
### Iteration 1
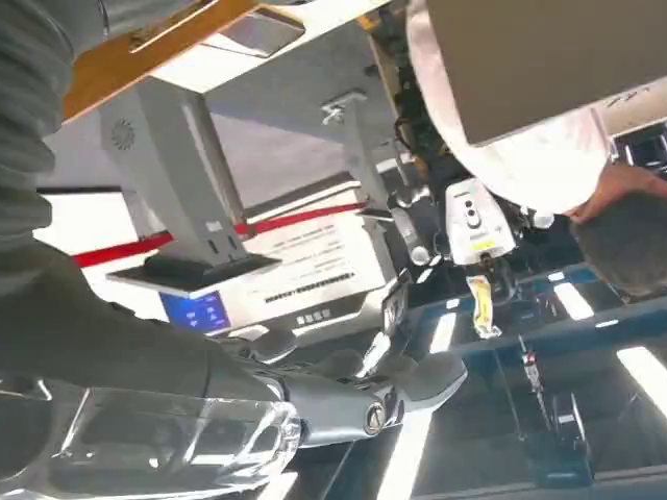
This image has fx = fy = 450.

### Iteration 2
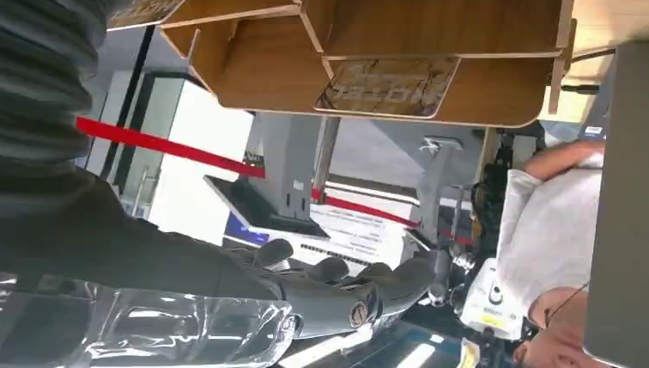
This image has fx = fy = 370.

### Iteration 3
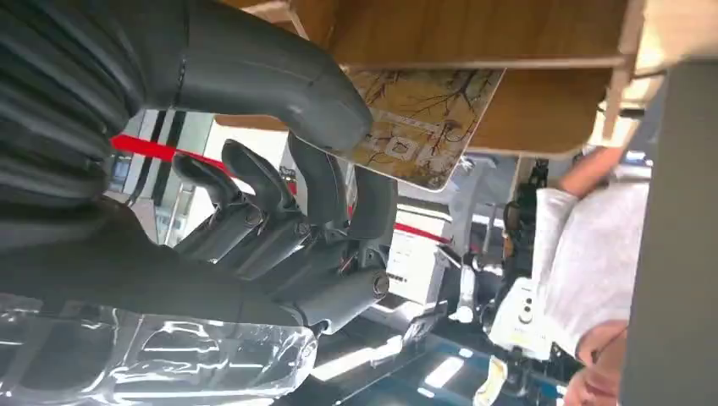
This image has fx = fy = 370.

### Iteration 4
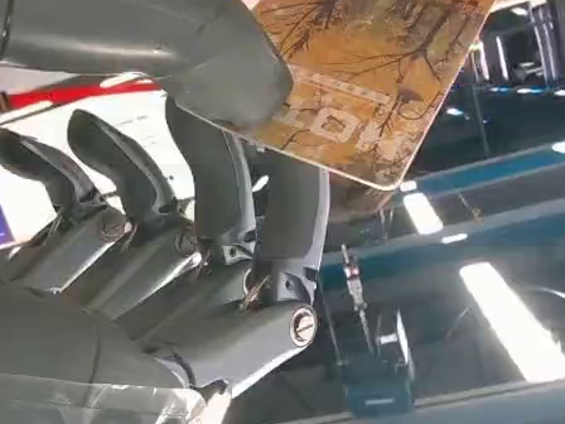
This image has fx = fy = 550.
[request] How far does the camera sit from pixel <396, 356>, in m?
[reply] 2.15 m
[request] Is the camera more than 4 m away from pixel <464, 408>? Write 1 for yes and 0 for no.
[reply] 0
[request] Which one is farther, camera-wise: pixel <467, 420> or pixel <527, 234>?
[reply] pixel <527, 234>
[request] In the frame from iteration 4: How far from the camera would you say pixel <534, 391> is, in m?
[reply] 2.23 m
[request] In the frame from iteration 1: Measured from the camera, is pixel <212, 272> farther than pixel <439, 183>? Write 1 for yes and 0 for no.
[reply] 0
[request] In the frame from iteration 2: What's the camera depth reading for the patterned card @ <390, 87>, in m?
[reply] 0.15 m
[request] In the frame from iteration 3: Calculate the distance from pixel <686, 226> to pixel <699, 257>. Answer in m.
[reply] 0.02 m
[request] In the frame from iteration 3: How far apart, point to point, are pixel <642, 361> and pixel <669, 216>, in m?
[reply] 0.09 m
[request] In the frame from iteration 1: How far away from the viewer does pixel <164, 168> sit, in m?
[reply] 1.32 m
